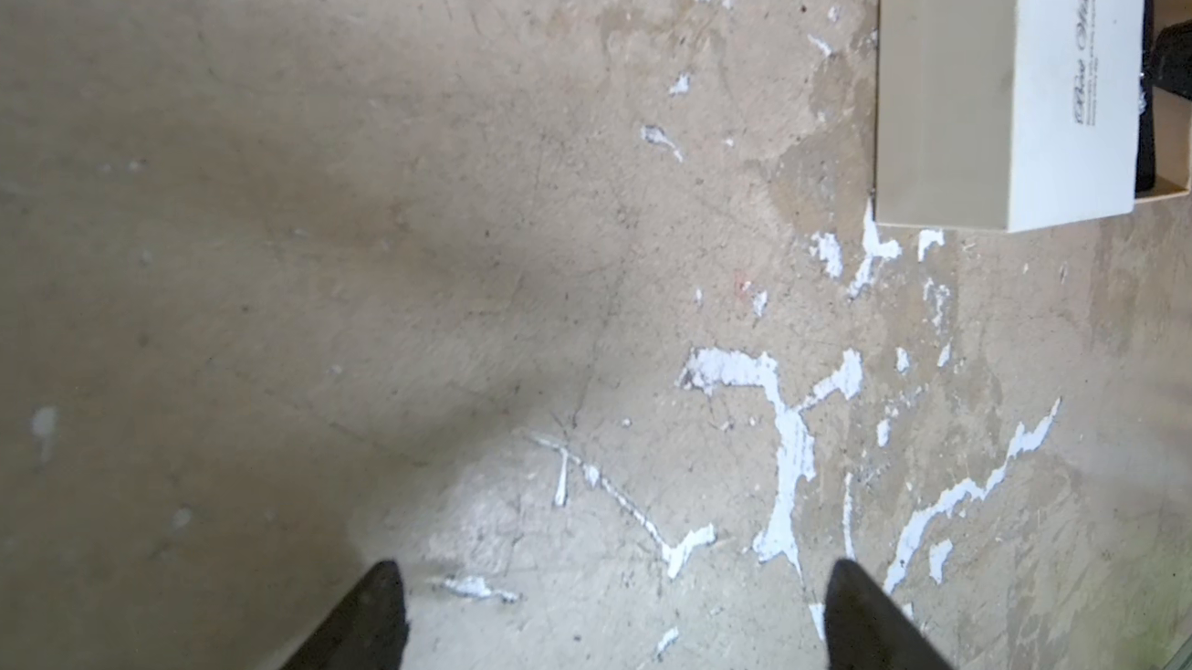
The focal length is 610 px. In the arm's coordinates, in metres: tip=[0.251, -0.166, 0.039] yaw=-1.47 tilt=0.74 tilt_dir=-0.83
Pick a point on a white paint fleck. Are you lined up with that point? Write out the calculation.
White paint fleck: pixel (1029, 438)
Spot straight below the gripper: (536, 525)
Error right in the picture ≈ 0.231 m
Error up in the picture ≈ -0.031 m, ignoring height (the point only appears above the landing spot because of the viewpoint)
Picture right, in the arm's axes = (cos(yaw), sin(yaw)) = (cos(-1.47), sin(-1.47)) = (0.101, -0.995)
Picture up, in the arm's axes = (-sin(yaw), cos(yaw)) = (0.995, 0.101)
Move = error right × picture right + error up × picture up = 0.231 × (0.101, -0.995) + (-0.031) × (0.995, 0.101) = (-0.008, -0.233) m
Goal = tip + move = (0.251, -0.166) + (-0.008, -0.233) = (0.243, -0.399) m
Distance to move = √((-0.008)² + (-0.233)²) = 0.233 m
Lined up (within 0.02 m)? 0.233 ≥ 0.02, so no
